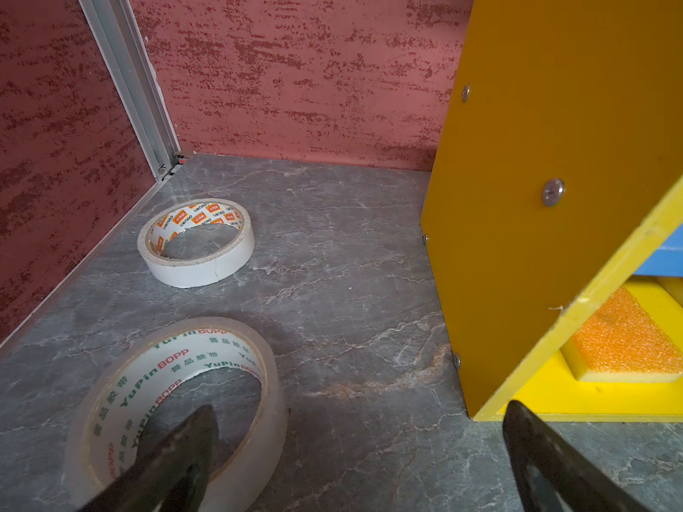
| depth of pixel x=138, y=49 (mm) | 361 |
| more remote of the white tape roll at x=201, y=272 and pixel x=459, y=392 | white tape roll at x=201, y=272 |
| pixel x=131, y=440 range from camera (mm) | 170 |
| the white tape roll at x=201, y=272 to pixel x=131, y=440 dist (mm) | 115 |
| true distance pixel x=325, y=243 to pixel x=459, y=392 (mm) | 174 |
